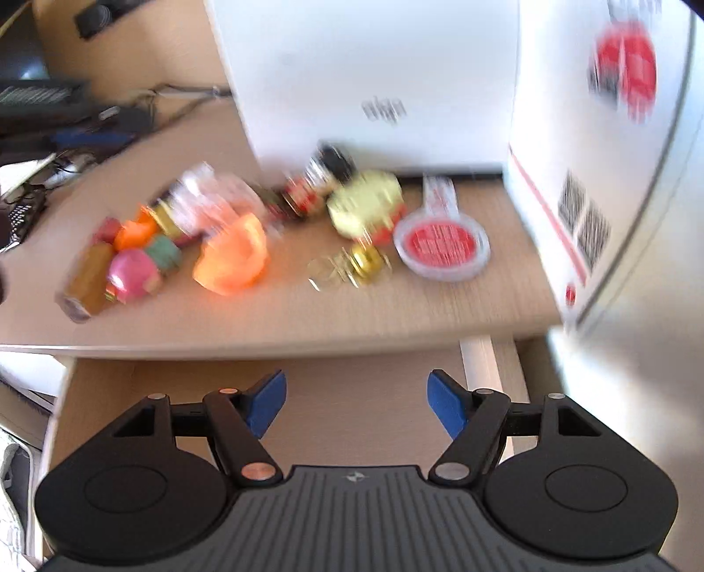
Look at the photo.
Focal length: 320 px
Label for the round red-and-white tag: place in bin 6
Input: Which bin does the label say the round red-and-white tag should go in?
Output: Bin 6
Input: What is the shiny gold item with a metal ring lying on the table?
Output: It looks like a small gold bell or charm attached to a metal ring.
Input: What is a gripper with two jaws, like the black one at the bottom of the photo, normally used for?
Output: Grasping and holding objects
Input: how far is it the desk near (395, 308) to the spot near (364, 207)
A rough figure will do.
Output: 0.08 meters.
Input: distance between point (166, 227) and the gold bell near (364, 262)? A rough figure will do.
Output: 0.17 meters.
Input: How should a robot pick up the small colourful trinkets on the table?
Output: Gently, one at a time
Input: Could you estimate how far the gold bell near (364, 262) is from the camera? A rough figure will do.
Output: 0.22 meters.
